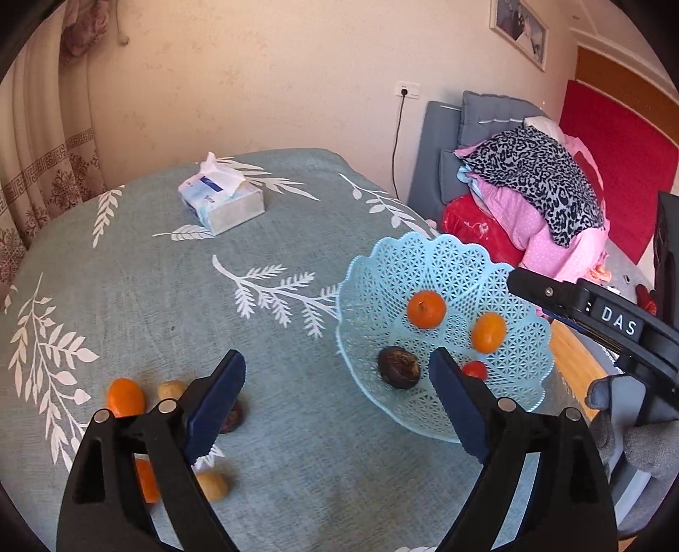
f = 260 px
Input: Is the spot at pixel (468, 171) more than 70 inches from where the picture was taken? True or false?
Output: False
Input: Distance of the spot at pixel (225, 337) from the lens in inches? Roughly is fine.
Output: 9 inches
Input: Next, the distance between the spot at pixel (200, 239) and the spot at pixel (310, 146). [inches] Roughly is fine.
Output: 40 inches
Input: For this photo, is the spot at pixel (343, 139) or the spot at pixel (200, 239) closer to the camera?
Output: The spot at pixel (200, 239)
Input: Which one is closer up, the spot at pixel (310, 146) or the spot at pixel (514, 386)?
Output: The spot at pixel (514, 386)
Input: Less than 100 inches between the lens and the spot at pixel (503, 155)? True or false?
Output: True
